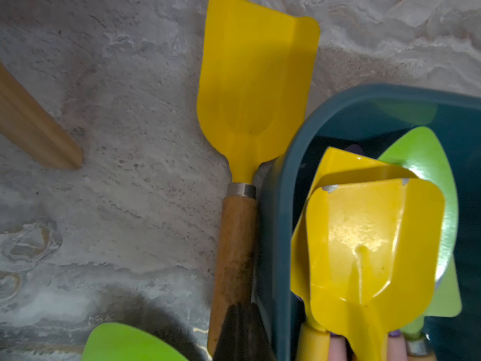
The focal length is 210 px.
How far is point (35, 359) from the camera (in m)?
0.112
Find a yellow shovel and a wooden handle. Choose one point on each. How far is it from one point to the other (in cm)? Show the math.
Yellow shovel: at (261, 45), depth ~ 13.1 cm
Wooden handle: at (233, 271), depth ~ 11.3 cm
Offset in the image plane ~ 12.6 cm
Depth offset = 13.1 - 11.3 = 1.8 cm
Total distance = sqrt(offset in the image plane**2 + depth offset**2) = sqrt(12.6**2 + 1.8**2) = 12.7 cm
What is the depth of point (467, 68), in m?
0.183
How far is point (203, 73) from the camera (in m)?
0.123
